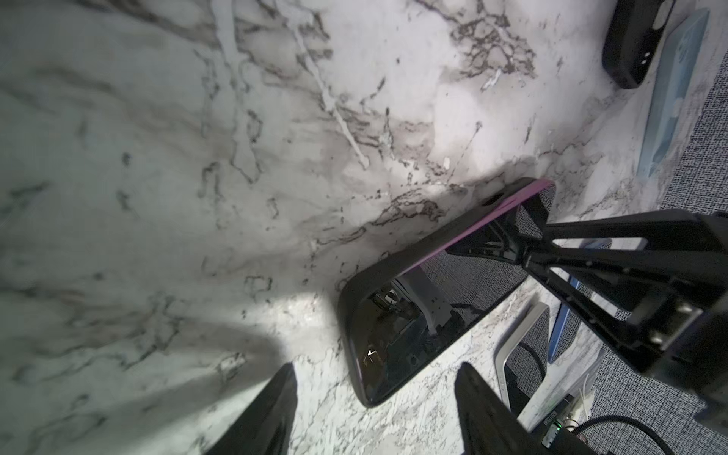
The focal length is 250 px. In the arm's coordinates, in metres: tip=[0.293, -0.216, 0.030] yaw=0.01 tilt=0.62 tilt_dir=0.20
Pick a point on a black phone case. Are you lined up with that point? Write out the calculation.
Black phone case: pixel (346, 307)
Spot straight below the gripper: (350, 353)
Gap right in the image ≈ 0.001 m
Gap up in the image ≈ 0.019 m
Image right, in the arm's axes = (cos(yaw), sin(yaw)) = (cos(0.01), sin(0.01)) = (1.000, 0.010)
Image up, in the arm's axes = (-sin(yaw), cos(yaw)) = (-0.010, 1.000)
Move = gap right × image right + gap up × image up = 0.001 × (1.000, 0.010) + 0.019 × (-0.010, 1.000) = (0.001, 0.019) m
Target = tip + move = (0.293, -0.216) + (0.001, 0.019) = (0.294, -0.197) m
Length of the move = √(0.001² + 0.019²) = 0.019 m
Lined up (within 0.02 m)? 0.019 < 0.02, so yes
